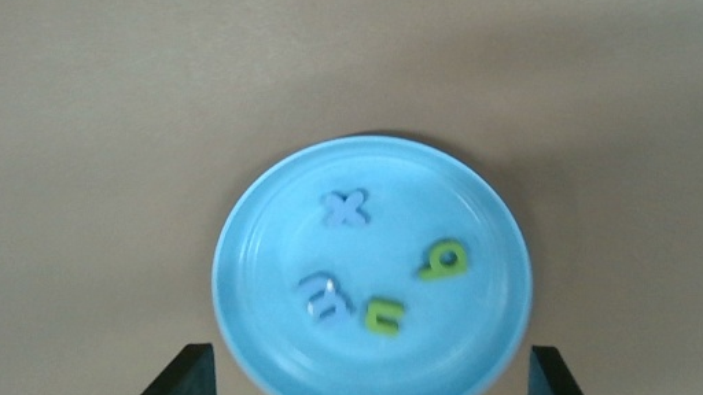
Please check if the fingers are aligned to the blue plate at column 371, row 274 within 0.01 m. Answer in JSON.
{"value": false}

How far does the camera sit from the blue plate, in meters? Roughly is fine. Answer in JSON.
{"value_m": 0.36}

